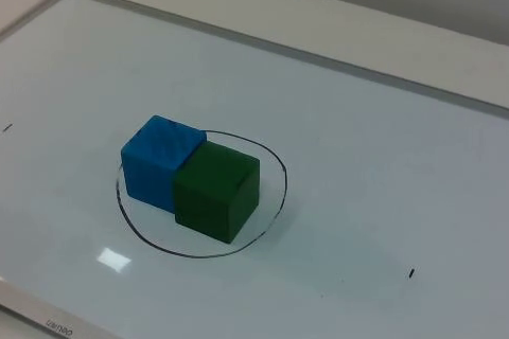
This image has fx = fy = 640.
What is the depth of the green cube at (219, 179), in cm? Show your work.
Real size ≈ 6.7 cm
Edge pixels: (199, 231), (232, 149)
Size in pixels = √((232 − 199)² + (231 − 149)²) = 88 px
Distance = focal length × real size / size in pixels = 640 × 6.7 / 88 = 48.7 cm
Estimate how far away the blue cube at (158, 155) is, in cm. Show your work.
Real size ≈ 6.7 cm
Edge pixels: (139, 199), (174, 122)
Size in pixels = √((174 − 139)² + (199 − 122)²) = 85 px
Distance = focal length × real size / size in pixels = 640 × 6.7 / 85 = 50.4 cm
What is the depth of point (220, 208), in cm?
46.7
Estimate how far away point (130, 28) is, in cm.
70.5
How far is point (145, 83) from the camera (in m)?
0.638
